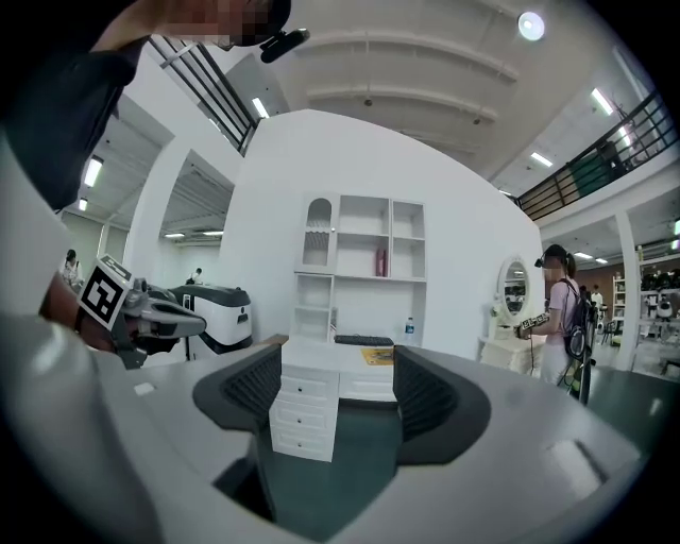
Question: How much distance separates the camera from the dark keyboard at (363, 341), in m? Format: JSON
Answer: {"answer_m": 1.16}

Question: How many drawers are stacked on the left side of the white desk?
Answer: Three drawers

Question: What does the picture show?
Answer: A fisheye view past dark gripper jaws shows a white desk with shelves against a white wall in a large indoor space, with people around it.

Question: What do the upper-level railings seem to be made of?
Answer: They seem to be made of dark metal.

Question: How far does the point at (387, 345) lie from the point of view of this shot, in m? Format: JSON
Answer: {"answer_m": 1.12}

